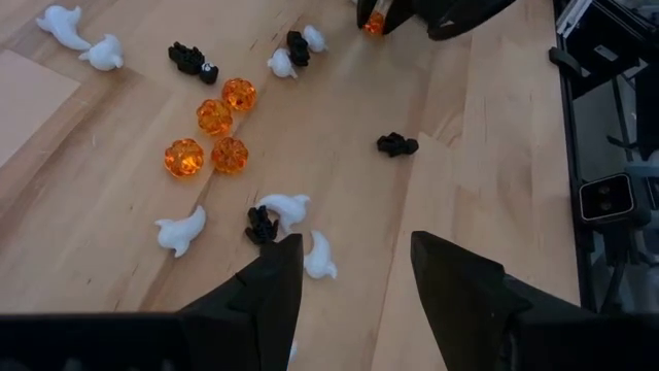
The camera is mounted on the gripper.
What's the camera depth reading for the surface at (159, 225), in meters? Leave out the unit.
0.188
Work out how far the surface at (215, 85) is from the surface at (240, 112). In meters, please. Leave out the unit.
0.027
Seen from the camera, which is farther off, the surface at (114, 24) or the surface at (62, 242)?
surface at (114, 24)
